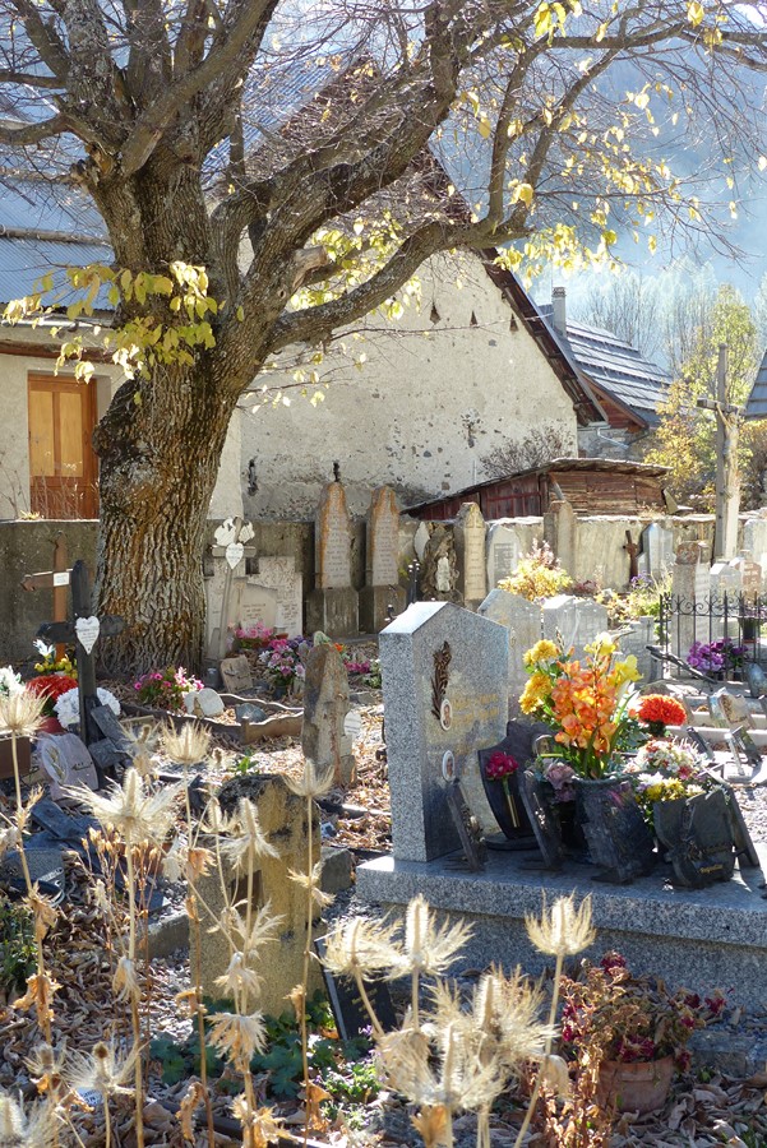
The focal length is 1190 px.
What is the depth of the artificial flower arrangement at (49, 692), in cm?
794.1
